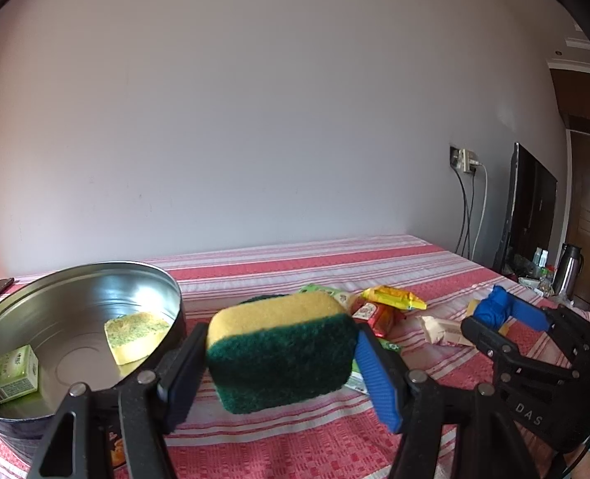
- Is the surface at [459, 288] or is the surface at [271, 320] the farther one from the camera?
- The surface at [459, 288]
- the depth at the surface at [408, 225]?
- 69.0 cm
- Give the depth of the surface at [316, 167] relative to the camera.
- 55.0 cm
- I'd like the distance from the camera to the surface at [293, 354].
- 9.1 cm
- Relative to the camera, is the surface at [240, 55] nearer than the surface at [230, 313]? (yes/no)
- No
